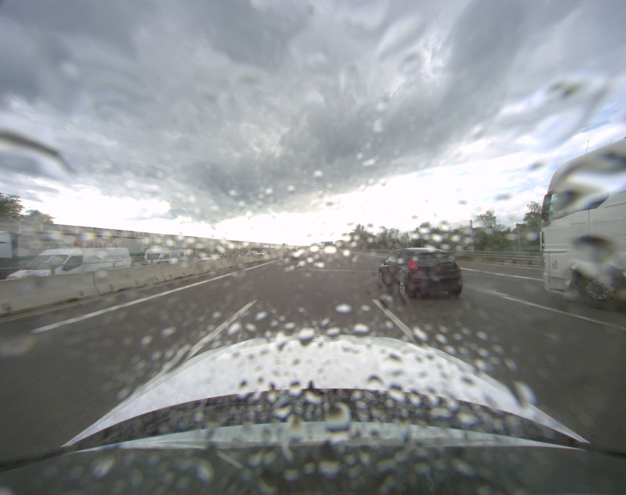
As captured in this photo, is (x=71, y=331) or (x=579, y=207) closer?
(x=71, y=331)

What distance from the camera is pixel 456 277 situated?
5057 millimetres

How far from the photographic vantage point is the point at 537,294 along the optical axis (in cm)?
683

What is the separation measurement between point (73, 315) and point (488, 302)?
34.4 ft

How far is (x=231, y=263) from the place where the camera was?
19477mm

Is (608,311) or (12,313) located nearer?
(608,311)

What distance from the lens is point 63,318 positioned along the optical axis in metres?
5.52

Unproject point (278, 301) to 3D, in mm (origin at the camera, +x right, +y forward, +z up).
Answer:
(-1136, 6787, -1590)

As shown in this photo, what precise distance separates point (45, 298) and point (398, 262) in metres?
10.1

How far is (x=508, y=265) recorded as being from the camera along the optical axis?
52.8 ft

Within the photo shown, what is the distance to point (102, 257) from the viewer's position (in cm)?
1440

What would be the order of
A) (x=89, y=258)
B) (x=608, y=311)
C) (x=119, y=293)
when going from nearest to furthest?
(x=608, y=311) → (x=119, y=293) → (x=89, y=258)

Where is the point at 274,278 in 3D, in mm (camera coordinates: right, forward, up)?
(-2239, 12366, -1669)

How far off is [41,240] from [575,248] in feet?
112

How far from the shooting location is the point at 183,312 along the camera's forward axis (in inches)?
226

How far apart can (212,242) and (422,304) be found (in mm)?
77782

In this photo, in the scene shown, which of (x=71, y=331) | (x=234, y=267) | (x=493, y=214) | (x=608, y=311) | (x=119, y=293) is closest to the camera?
(x=71, y=331)

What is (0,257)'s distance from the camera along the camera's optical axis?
18.0 meters

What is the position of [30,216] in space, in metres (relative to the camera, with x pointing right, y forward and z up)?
(-52.98, 43.32, 5.47)

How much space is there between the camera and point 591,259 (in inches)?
213

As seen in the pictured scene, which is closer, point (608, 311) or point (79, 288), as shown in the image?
point (608, 311)

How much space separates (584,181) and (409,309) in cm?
501

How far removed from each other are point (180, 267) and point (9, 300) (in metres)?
6.91
